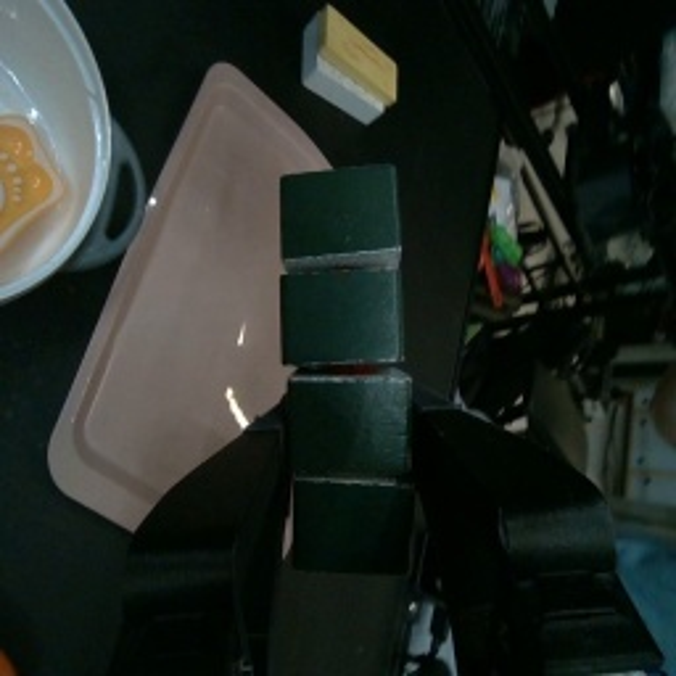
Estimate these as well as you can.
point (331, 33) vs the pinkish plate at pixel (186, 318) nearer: the pinkish plate at pixel (186, 318)
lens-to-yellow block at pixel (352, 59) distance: 307 mm
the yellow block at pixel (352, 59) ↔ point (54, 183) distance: 213 mm
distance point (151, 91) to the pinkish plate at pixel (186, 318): 104 mm
